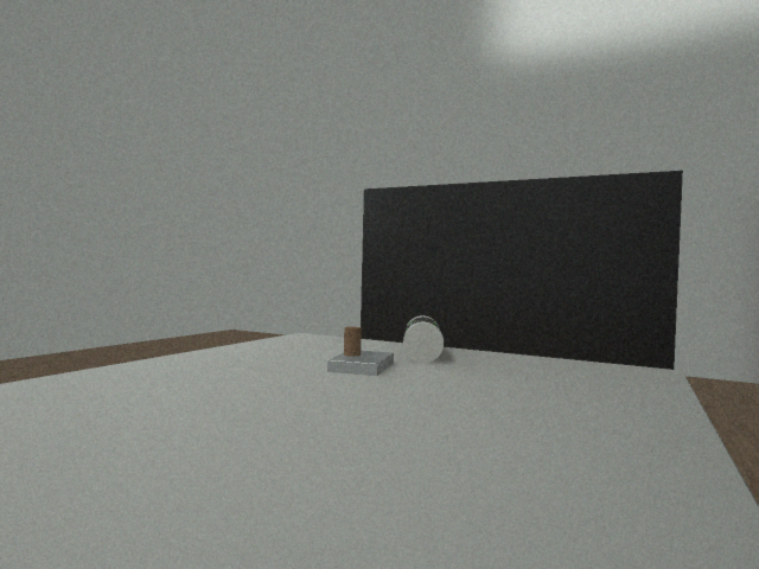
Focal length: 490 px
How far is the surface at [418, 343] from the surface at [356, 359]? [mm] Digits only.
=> 110
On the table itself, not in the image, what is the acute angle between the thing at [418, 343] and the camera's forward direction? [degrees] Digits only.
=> 4
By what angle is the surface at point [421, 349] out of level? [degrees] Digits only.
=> 90
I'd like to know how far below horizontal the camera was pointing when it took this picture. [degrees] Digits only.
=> 2
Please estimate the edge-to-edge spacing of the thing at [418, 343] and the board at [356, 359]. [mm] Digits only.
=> 19
